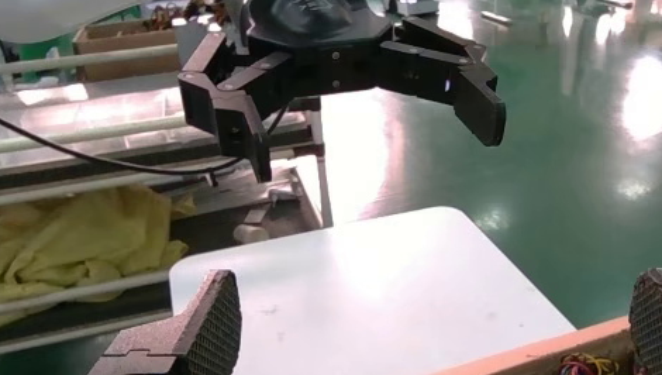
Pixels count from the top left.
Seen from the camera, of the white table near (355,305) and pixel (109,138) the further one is pixel (109,138).
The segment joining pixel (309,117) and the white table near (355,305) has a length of 1.8 feet.
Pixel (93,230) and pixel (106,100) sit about 1.2 feet from each other.
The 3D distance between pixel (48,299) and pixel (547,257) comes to 5.9 feet.
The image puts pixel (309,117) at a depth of 4.6 feet.
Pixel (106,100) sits 5.4 feet from the camera.
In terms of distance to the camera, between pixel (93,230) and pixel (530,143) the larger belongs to pixel (530,143).
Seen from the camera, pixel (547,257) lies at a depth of 7.9 feet.
